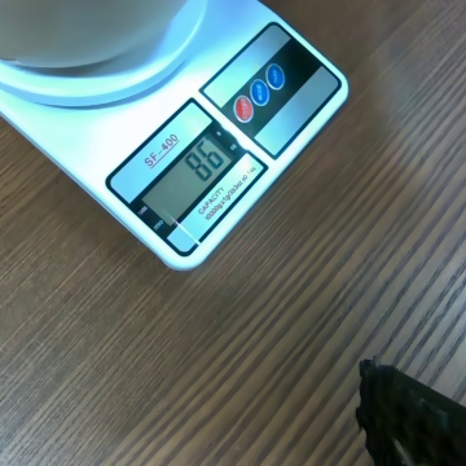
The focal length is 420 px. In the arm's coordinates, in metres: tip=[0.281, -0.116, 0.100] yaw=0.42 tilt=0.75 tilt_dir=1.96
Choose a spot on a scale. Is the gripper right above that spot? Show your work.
Scale: pixel (175, 124)
Going straight down, the gripper lands at: (162, 371)
Gap right in the image ≈ 0.004 m
Gap up in the image ≈ 0.122 m
Image right, in the arm's axes = (cos(yaw), sin(yaw)) = (cos(0.42), sin(0.42)) = (0.913, 0.408)
Image up, in the arm's axes = (-sin(yaw), cos(yaw)) = (-0.408, 0.913)
Move = gap right × image right + gap up × image up = 0.004 × (0.913, 0.408) + 0.122 × (-0.408, 0.913) = (-0.046, 0.113) m
Target = tip + move = (0.281, -0.116) + (-0.046, 0.113) = (0.235, -0.003) m
Length of the move = √((-0.046)² + 0.113²) = 0.122 m
Lined up (within 0.02 m)? 0.122 ≥ 0.02, so no
